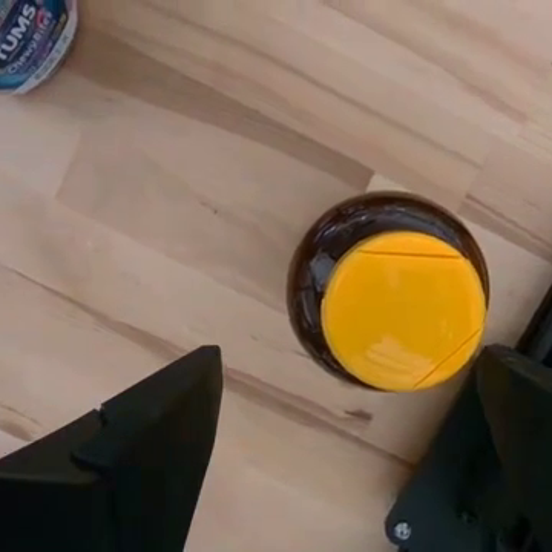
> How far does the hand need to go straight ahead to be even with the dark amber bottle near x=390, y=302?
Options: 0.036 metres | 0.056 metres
0.036 metres
